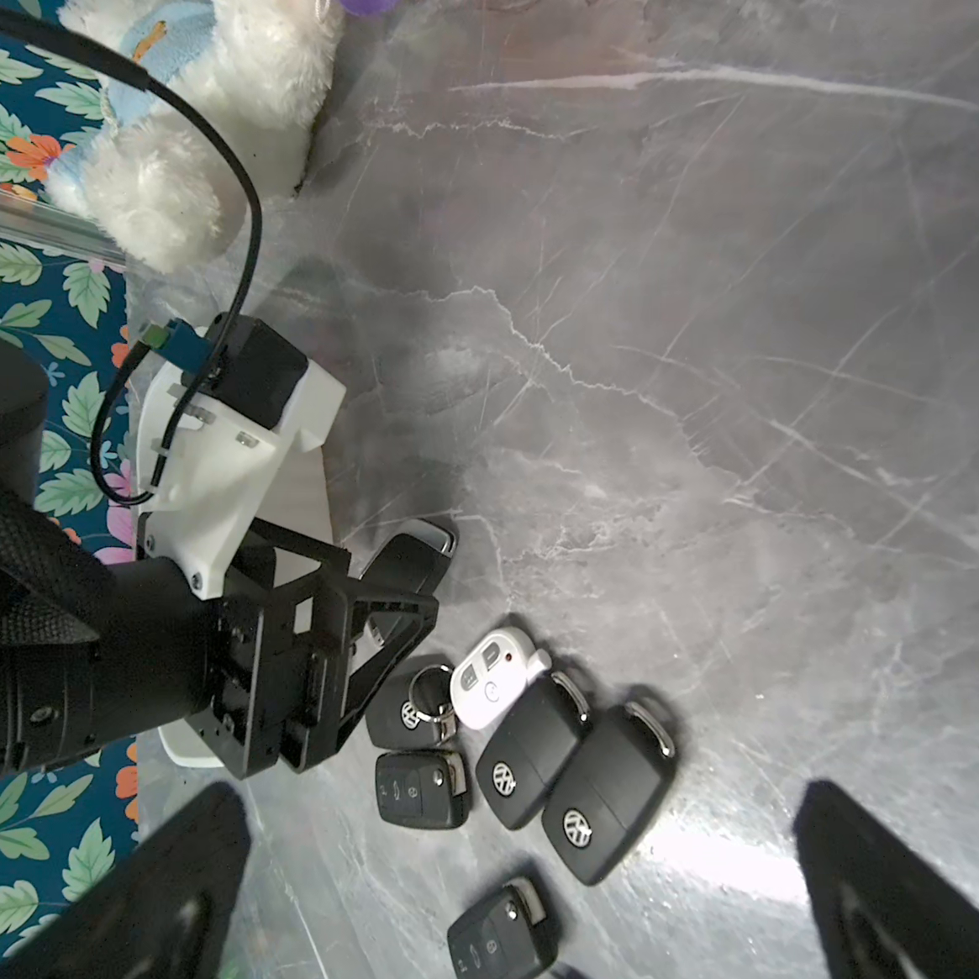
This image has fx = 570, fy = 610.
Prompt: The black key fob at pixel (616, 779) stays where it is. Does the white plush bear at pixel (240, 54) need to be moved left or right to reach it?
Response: Right.

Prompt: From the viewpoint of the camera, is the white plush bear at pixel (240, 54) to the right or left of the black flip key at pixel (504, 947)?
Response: Left.

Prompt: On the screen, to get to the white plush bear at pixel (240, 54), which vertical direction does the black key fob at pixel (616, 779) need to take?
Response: Up.

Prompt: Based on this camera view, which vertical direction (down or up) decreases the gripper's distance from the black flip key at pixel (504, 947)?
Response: Down.

